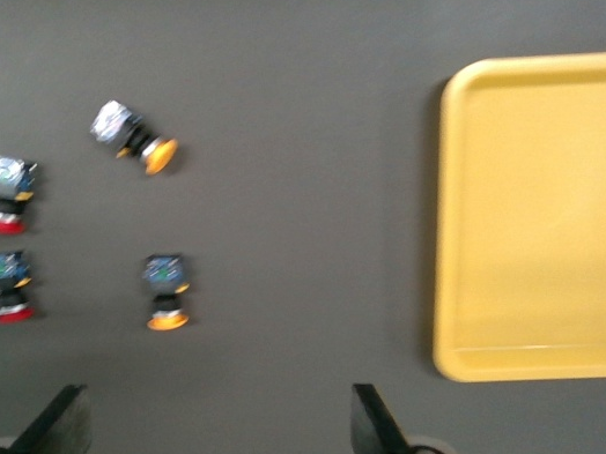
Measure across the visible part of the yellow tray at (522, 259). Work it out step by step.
Physical span ≈ 33.4 cm
Edge pixels: (520, 58), (520, 379)
Span in pixels = 379 − 58 = 321 px
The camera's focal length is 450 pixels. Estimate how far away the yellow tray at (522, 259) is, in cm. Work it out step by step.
Depth = focal length × physical span / span in pixels = 450 × 33.4 / 321 = 46.8 cm
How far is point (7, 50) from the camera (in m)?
0.461
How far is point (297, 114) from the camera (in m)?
0.462
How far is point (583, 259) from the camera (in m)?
0.479
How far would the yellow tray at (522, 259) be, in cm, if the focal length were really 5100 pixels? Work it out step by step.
Depth = focal length × physical span / span in pixels = 5100 × 33.4 / 321 = 530.7 cm
